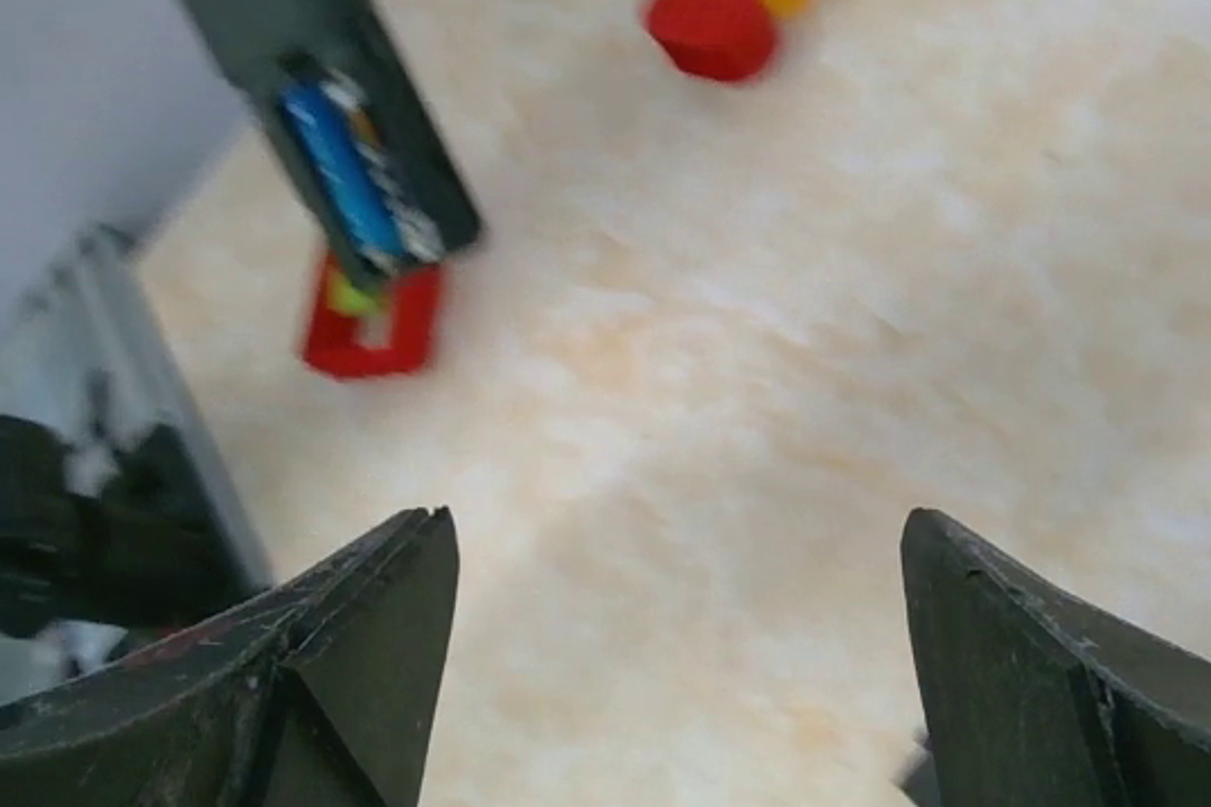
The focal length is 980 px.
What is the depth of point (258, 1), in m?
0.204
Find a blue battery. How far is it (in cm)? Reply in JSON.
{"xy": [321, 129], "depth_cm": 21.5}
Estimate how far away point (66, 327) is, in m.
0.673
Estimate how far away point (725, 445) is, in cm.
41.0
